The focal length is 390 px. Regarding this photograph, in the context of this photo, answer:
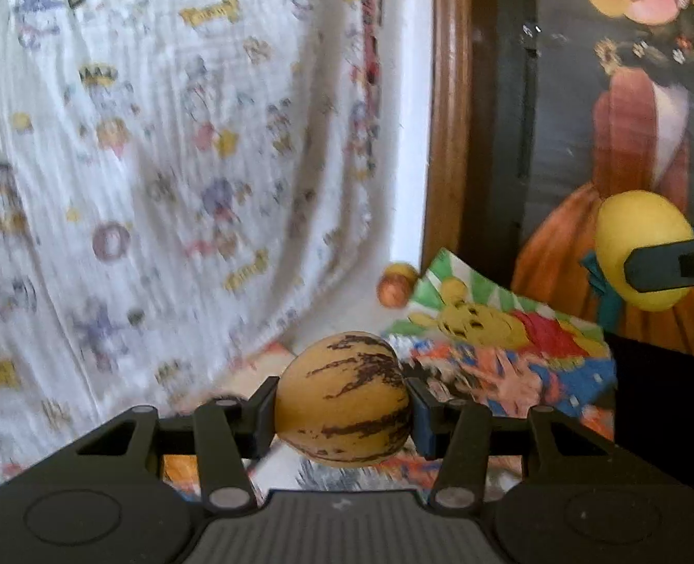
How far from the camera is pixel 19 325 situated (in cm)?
22.8

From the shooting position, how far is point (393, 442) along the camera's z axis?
12.5cm

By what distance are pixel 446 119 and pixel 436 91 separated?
0.193 feet

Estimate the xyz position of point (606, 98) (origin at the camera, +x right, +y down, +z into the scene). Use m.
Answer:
(0.582, -0.415, 0.645)

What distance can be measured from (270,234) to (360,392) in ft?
1.166

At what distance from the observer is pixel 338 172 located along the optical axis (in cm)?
54.8

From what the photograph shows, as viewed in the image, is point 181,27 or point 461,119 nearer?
point 181,27

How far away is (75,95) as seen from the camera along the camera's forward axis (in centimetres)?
22.5

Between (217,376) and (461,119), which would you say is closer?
(217,376)

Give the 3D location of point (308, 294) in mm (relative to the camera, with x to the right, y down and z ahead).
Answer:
(-56, 18, 563)

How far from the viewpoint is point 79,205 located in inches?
10.05

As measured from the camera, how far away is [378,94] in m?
0.636

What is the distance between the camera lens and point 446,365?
1.801 ft

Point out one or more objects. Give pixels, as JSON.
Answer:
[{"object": "cartoon-print sheets", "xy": [511, 348]}]

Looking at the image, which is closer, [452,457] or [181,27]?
[452,457]

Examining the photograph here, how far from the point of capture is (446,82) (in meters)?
0.636

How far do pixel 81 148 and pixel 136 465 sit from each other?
290 millimetres

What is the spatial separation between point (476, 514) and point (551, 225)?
92.0 centimetres
